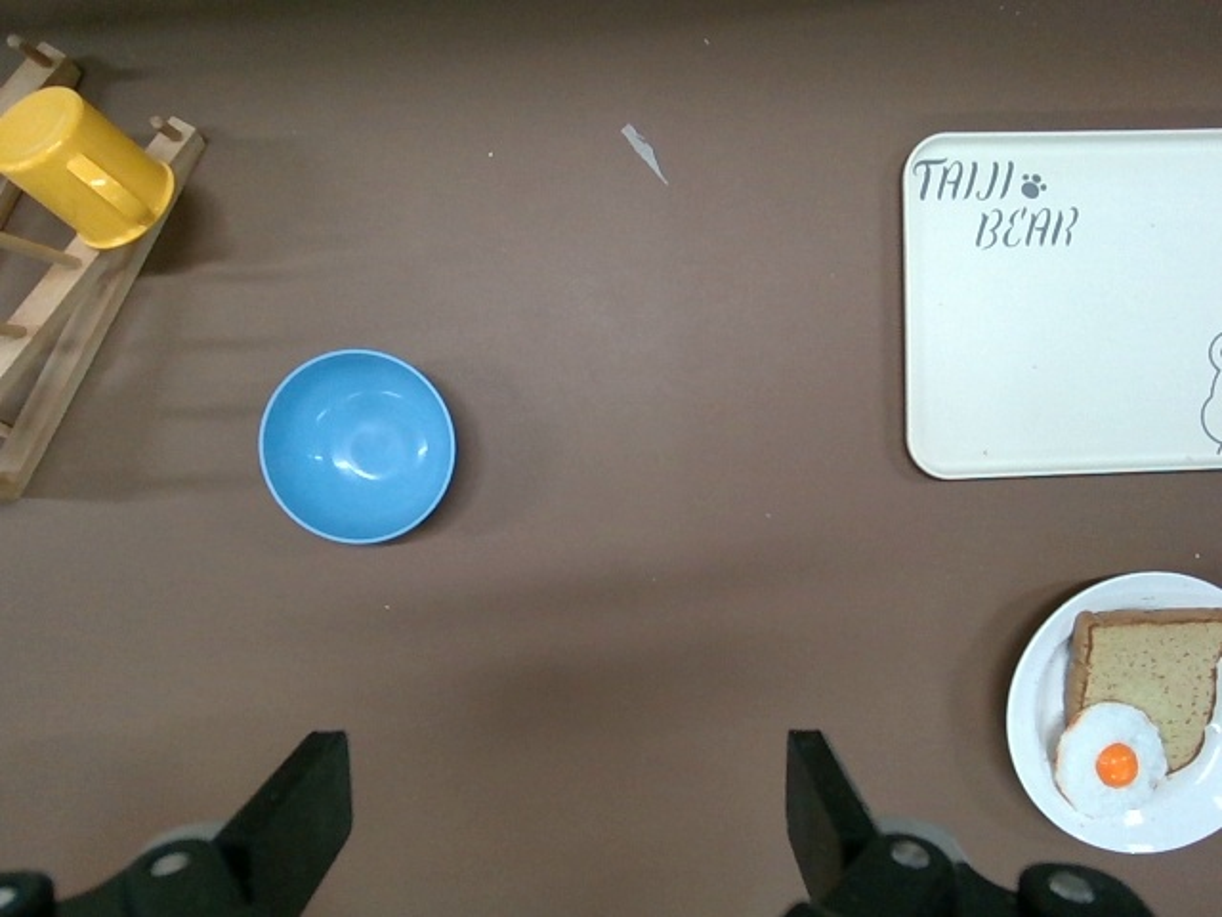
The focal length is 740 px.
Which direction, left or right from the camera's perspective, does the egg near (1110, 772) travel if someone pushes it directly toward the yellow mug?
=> left
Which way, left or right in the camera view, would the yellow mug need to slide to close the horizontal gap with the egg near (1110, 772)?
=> right
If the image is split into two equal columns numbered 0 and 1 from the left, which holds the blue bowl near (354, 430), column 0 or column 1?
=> column 0
